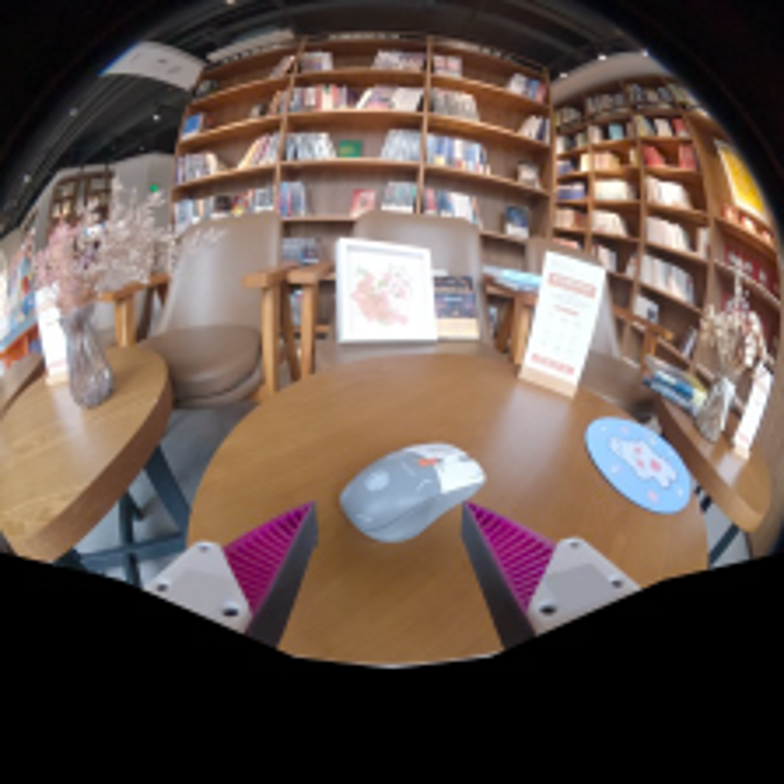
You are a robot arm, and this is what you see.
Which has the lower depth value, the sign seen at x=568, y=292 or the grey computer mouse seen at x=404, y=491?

The grey computer mouse is closer to the camera.

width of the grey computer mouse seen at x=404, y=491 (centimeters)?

It's about 6 cm across.

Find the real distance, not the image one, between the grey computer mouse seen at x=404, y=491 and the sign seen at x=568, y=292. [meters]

My estimate is 0.39 m.

